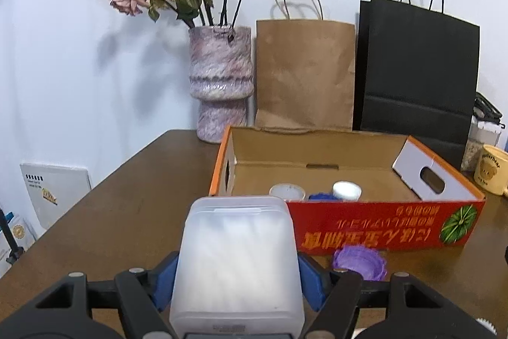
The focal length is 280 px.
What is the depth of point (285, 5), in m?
0.50
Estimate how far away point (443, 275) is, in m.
0.24
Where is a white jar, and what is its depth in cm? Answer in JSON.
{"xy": [346, 191], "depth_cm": 36.8}
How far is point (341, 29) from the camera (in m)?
0.46
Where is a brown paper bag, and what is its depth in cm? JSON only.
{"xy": [305, 74], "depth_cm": 51.5}
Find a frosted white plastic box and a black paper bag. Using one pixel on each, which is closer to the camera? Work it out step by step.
Frosted white plastic box: pixel (238, 265), depth ≈ 12.3 cm
Black paper bag: pixel (417, 74), depth ≈ 41.9 cm
Depths: 12.3 < 41.9
Closer to the camera: frosted white plastic box
